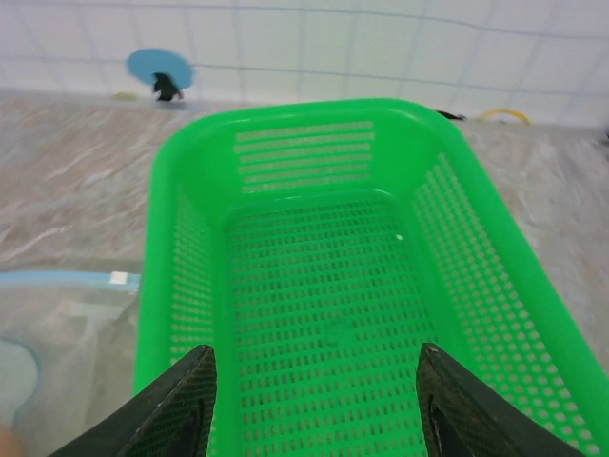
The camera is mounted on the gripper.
- Give the pixel coordinates of the basket.
- 314,144
